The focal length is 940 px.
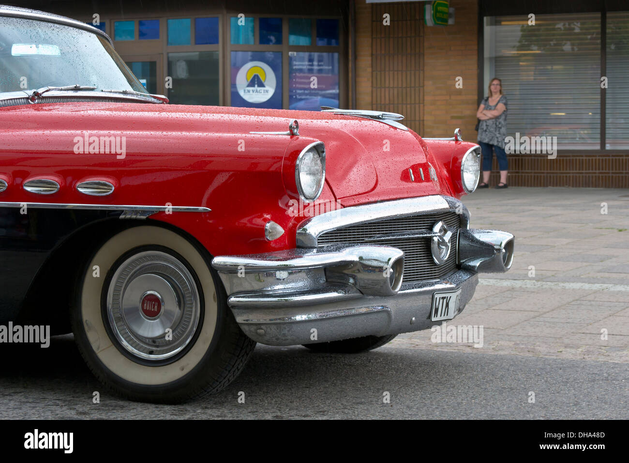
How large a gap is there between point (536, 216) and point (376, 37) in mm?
6085

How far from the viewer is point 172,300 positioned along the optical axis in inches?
149

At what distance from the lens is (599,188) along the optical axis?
15414 mm

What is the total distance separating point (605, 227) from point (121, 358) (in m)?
7.67

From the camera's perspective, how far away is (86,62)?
192 inches

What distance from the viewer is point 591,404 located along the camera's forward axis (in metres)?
3.94

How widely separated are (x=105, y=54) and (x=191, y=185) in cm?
173

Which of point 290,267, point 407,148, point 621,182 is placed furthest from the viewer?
point 621,182

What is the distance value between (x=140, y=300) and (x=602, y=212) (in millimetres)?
9159

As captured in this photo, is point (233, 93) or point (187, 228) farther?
point (233, 93)

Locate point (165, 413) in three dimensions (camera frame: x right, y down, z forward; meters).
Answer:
(-0.59, 0.72, 3.74)

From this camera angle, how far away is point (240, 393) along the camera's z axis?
4.00m

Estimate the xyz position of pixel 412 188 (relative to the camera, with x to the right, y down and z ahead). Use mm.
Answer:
(442, -196, 4250)

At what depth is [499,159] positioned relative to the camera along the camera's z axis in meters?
15.7

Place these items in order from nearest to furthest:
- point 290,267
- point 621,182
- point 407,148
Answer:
point 290,267, point 407,148, point 621,182

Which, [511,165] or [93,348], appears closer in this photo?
[93,348]

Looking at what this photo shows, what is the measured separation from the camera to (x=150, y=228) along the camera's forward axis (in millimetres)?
3805

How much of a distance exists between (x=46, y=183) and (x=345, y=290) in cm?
132

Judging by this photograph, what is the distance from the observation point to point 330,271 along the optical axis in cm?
373

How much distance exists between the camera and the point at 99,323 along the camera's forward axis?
3934mm

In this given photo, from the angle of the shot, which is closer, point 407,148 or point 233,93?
point 407,148

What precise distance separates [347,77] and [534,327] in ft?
38.5

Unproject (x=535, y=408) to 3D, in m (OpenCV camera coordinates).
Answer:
(0.91, 0.73, 3.89)
